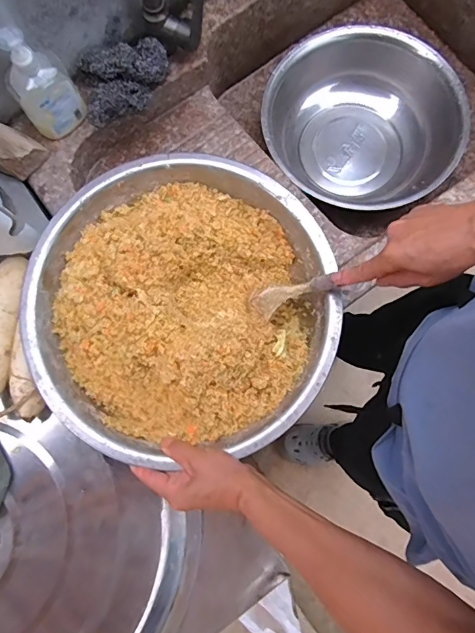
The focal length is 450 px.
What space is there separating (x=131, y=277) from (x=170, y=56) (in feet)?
1.23

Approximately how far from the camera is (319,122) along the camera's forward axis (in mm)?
857

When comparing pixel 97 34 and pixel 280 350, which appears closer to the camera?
pixel 280 350

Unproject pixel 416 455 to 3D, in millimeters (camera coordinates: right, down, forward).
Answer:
(157, 122, 399)

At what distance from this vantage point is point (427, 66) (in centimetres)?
79.5

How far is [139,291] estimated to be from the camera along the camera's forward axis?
1.860 feet

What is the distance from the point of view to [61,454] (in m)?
0.59

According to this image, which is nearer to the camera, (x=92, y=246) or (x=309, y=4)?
(x=92, y=246)

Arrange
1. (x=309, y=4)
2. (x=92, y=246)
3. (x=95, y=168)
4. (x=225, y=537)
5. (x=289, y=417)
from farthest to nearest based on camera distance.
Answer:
(x=309, y=4), (x=95, y=168), (x=225, y=537), (x=92, y=246), (x=289, y=417)

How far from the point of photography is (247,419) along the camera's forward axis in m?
0.56

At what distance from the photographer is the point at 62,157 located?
685 mm

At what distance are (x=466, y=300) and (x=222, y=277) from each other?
12.21 inches

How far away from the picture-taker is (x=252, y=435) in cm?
52.8

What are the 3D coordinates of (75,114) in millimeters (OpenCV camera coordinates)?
(-243, -303, 668)

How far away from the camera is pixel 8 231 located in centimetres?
54.5

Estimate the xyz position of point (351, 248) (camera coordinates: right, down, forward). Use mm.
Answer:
(169, -101, 670)

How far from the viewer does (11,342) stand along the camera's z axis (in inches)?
22.96

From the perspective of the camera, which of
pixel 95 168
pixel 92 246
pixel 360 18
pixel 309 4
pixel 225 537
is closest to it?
pixel 92 246

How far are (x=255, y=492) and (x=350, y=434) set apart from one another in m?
0.79

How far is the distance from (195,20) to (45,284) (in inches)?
17.50

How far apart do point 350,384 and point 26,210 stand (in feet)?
3.09

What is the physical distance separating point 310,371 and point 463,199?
0.37 metres

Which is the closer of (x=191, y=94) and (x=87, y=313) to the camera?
(x=87, y=313)
